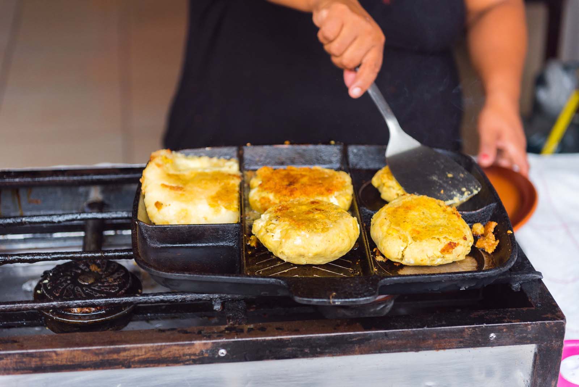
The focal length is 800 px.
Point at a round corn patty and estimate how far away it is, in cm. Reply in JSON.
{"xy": [307, 231], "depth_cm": 74.9}
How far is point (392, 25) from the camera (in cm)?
103.2
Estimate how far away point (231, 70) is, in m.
1.168
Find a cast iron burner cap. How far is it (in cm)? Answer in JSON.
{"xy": [87, 288], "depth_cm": 77.4}
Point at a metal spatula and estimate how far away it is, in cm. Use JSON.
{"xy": [422, 163], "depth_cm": 88.2}
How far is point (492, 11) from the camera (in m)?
1.176
